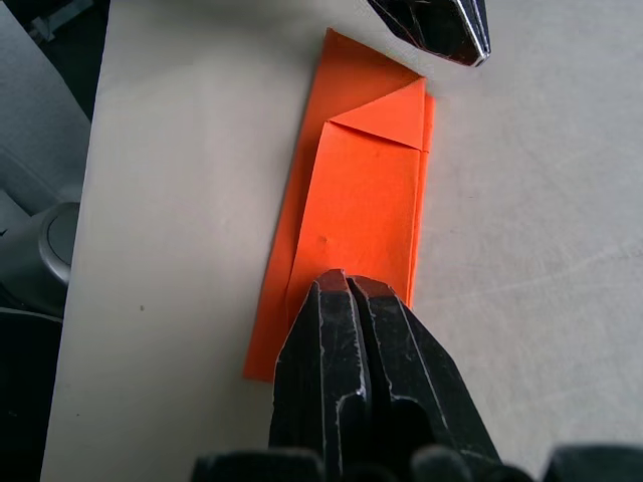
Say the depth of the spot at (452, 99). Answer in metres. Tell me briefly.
It's roughly 0.131 meters from the lens.
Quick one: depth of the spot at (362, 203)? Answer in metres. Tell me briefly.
Approximately 0.112 meters.
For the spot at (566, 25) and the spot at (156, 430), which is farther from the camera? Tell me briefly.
The spot at (566, 25), by depth.
